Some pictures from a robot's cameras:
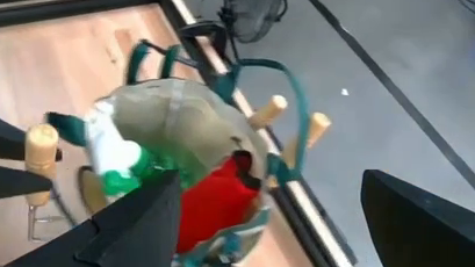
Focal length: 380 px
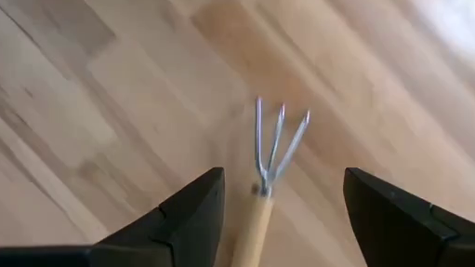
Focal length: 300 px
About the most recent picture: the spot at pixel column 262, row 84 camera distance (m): 0.22
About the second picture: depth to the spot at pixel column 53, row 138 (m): 0.21
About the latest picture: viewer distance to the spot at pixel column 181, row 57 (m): 0.22
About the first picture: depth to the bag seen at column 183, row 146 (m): 0.42
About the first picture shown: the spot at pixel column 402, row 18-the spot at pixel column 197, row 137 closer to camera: spot at pixel column 197, row 137
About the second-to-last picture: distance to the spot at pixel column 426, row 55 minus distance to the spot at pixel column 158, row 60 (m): 1.58
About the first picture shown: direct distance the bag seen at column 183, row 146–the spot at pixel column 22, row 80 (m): 0.27
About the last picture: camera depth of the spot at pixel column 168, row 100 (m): 0.22
